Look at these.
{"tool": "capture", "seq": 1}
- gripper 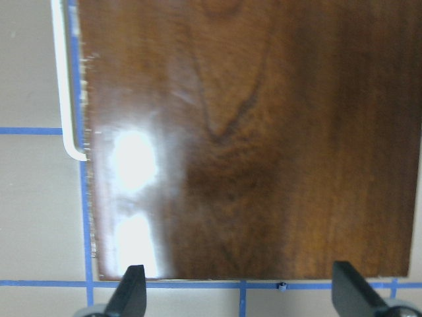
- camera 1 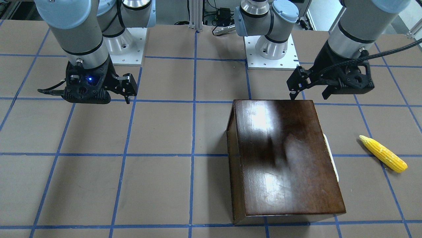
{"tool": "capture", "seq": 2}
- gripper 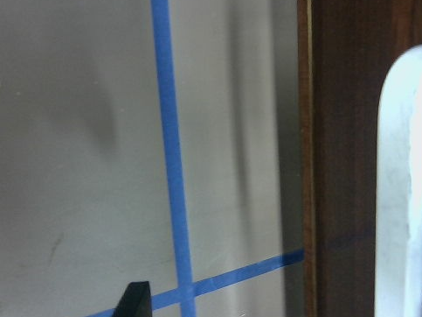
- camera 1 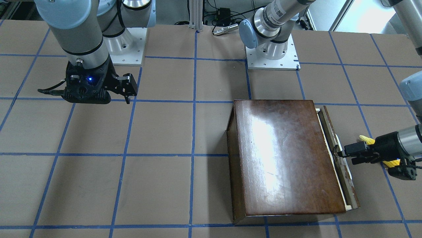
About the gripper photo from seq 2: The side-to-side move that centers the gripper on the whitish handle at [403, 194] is 0.037 m to the right.
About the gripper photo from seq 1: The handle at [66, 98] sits 0.224 m from the gripper's fingertips.
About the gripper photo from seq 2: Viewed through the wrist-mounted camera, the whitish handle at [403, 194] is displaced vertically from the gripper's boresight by 0.046 m up.
